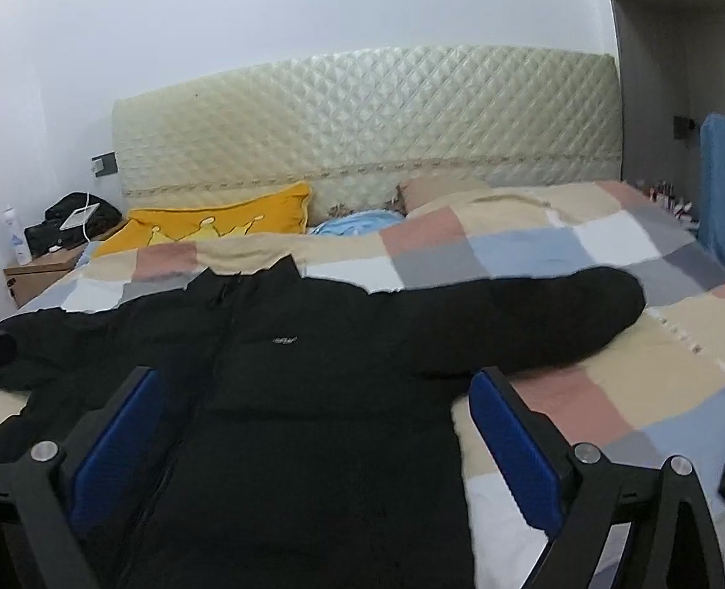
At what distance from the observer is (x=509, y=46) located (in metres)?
0.93

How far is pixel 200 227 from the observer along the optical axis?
97.0 cm

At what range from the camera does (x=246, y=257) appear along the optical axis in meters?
0.85

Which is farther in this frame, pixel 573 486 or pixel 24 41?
pixel 24 41

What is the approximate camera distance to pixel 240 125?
106.1cm

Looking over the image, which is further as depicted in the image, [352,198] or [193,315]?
[352,198]

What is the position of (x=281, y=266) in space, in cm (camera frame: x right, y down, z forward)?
(-14.7, -5.1, 69.0)

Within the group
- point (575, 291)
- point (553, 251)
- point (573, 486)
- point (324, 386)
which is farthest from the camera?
point (553, 251)

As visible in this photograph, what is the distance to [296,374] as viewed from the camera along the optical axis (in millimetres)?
461

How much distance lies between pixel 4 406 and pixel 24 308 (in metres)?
0.48

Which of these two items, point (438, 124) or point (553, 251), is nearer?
point (553, 251)

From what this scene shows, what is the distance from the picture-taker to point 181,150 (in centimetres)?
109.4

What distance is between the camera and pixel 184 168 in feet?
3.66

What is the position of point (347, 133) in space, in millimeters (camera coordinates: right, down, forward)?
(-37, -469, 1069)

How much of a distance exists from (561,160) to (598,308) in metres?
0.73

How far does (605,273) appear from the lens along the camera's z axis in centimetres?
57.4

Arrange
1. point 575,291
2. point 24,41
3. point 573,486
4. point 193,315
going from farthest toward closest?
1. point 24,41
2. point 193,315
3. point 575,291
4. point 573,486

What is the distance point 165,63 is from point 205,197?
0.53m

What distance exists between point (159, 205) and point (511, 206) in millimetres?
1085

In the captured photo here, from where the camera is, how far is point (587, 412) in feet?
1.33

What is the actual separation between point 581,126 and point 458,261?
0.71m

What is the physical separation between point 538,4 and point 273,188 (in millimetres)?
1108

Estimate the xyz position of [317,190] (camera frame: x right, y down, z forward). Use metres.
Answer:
(-0.135, -0.315, 1.141)
